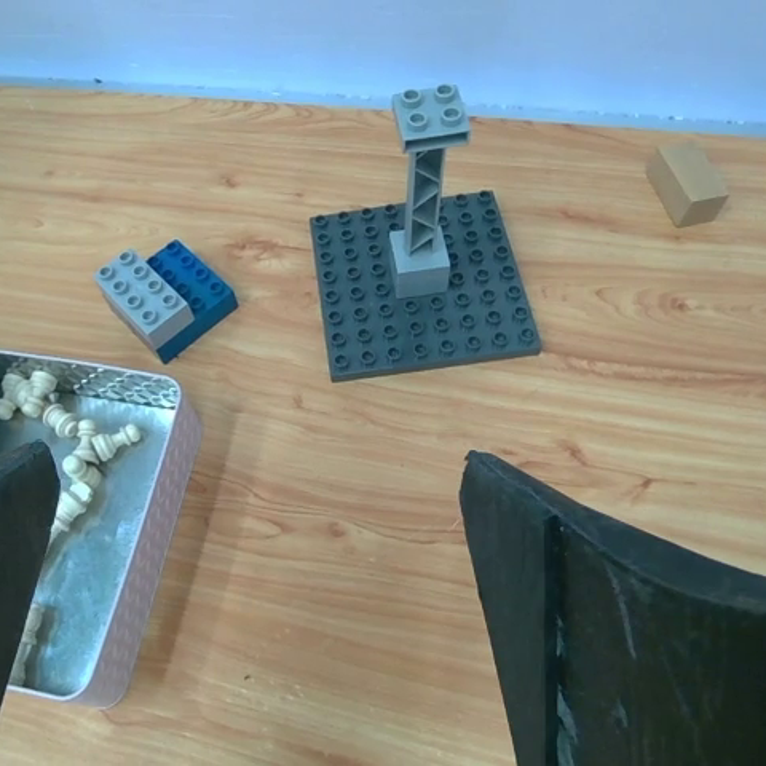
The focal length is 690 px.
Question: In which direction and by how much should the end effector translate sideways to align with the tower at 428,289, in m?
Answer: 0.10 metres to the right

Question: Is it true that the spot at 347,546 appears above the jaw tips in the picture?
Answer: no

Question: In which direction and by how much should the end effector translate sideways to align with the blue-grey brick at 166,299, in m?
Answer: 0.07 metres to the left

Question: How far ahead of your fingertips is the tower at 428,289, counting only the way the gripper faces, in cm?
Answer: 24 centimetres

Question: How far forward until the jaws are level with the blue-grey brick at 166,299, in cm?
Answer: 22 centimetres

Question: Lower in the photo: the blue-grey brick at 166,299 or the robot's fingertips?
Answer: the robot's fingertips

